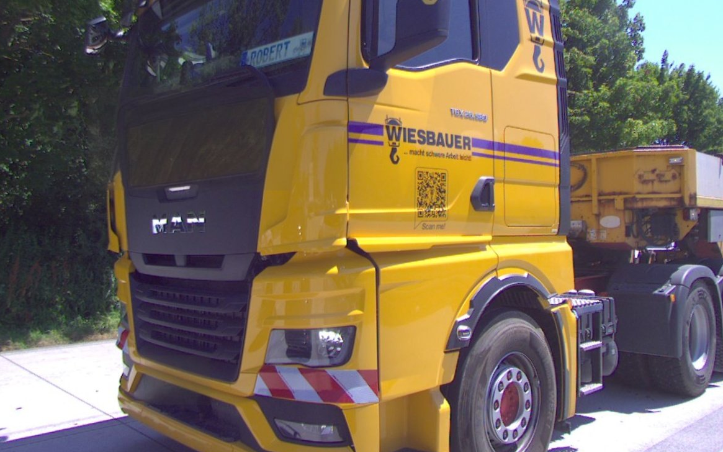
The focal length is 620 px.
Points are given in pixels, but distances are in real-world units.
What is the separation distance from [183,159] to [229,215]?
0.57 m

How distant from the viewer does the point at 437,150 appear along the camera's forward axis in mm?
3173

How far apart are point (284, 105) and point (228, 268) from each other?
86 centimetres

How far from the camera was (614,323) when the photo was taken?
5904 millimetres

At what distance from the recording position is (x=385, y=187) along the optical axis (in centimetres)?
294

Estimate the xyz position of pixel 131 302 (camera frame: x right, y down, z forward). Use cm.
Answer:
(-151, 48, 394)

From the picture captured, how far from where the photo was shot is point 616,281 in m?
6.06

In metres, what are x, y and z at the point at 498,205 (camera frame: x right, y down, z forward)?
(0.77, -0.11, 3.57)

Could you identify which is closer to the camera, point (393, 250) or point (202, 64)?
point (393, 250)

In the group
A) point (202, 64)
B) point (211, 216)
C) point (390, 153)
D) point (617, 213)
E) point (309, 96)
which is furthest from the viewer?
point (617, 213)

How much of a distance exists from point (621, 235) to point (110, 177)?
4.59m

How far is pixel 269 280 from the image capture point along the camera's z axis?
290 cm

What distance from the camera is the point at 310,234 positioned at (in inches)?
108

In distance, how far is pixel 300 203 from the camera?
2748 millimetres

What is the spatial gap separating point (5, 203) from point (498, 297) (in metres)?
11.1

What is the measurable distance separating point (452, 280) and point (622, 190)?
11.5ft

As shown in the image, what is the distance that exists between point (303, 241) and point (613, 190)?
426 cm

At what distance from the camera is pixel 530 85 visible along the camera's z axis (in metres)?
3.83

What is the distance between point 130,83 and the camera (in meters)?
4.27

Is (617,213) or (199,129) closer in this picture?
(199,129)

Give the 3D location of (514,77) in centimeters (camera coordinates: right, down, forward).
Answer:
(89, -84, 372)

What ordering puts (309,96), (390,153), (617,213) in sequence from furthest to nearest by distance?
(617,213)
(390,153)
(309,96)
